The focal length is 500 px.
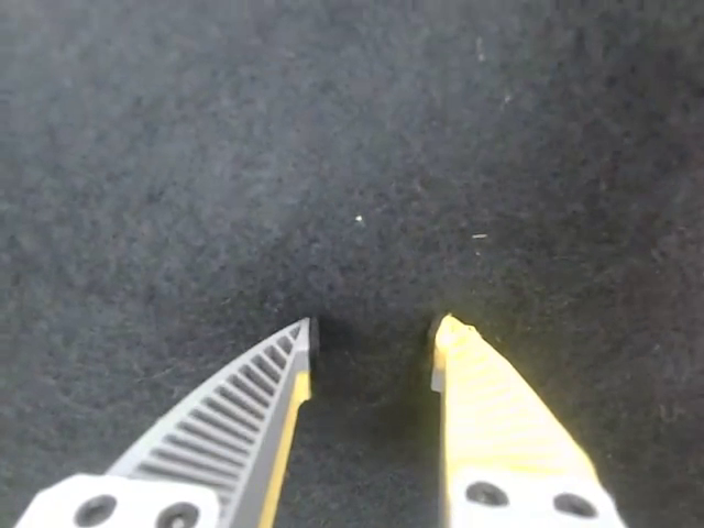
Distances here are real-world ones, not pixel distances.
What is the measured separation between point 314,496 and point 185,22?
120 mm

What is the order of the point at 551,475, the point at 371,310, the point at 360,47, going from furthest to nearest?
1. the point at 371,310
2. the point at 360,47
3. the point at 551,475

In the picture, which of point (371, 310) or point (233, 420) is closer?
point (233, 420)

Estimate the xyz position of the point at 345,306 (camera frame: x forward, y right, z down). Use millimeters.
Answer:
(118, 1, 12)

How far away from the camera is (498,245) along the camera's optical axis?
11.2 cm

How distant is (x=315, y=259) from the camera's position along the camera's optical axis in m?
0.114

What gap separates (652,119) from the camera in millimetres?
101

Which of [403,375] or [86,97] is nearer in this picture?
[86,97]

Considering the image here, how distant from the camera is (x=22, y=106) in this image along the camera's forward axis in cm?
10.4

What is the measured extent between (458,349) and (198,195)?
0.214 feet

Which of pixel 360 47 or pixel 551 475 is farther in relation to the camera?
pixel 360 47

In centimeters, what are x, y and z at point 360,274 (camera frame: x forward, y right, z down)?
(11.5, 0.5, 0.4)

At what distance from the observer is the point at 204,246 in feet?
0.373

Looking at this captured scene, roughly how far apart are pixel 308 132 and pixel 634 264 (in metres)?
0.078

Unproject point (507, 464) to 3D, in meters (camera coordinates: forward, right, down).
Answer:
(0.080, 0.027, 0.033)

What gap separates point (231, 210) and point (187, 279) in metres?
0.020

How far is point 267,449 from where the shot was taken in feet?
0.291

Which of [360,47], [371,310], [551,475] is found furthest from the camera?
[371,310]

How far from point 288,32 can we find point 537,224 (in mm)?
66

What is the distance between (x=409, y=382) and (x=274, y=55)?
81 mm

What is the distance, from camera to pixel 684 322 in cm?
11.8

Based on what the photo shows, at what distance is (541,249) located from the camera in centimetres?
11.2

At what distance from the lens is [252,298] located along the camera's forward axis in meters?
0.118
